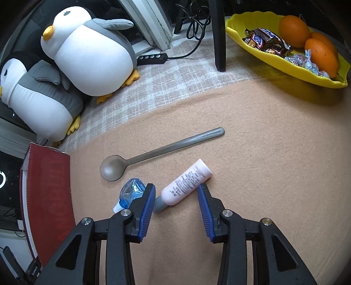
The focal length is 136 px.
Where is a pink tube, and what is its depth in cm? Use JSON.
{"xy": [186, 184], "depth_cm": 11.9}
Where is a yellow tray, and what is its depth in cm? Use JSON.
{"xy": [259, 54], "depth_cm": 10.9}
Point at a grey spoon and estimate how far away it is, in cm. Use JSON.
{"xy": [153, 151], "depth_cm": 15.9}
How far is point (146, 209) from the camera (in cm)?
8.5
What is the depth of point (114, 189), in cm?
16.9
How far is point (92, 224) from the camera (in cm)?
6.2
